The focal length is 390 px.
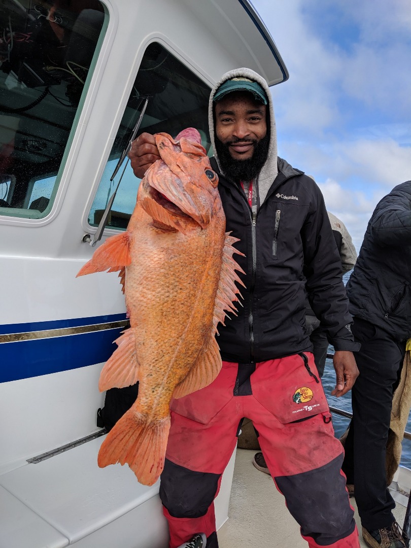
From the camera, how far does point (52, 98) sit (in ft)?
7.50

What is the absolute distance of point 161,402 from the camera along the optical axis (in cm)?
183

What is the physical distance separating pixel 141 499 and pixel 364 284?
240 centimetres

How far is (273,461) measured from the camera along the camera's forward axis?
221 cm

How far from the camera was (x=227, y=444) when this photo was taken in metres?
2.27

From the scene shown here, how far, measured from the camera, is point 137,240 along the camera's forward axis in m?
1.79

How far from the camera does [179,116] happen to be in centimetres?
317

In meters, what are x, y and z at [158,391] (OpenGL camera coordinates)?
(-0.22, -0.56, -1.83)

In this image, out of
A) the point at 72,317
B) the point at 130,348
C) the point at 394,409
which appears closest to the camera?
the point at 130,348

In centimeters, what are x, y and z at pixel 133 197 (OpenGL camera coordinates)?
(-56, 60, -304)

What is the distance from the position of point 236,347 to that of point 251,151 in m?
1.20

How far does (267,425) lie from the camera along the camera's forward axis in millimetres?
2197

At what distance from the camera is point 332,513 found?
2.05 metres

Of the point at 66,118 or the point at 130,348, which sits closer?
the point at 130,348

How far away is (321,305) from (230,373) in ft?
2.71

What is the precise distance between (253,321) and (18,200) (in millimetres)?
1571

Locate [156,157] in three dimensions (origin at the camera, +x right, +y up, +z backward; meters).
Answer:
(-0.24, 0.58, -1.92)

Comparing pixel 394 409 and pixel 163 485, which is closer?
pixel 163 485

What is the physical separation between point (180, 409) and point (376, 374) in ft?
5.83

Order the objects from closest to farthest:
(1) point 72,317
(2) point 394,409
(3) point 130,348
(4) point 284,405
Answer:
(3) point 130,348 < (4) point 284,405 < (1) point 72,317 < (2) point 394,409

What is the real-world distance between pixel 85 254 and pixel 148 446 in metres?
1.46

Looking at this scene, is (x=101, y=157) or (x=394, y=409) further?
(x=394, y=409)

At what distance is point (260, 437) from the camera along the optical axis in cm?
227
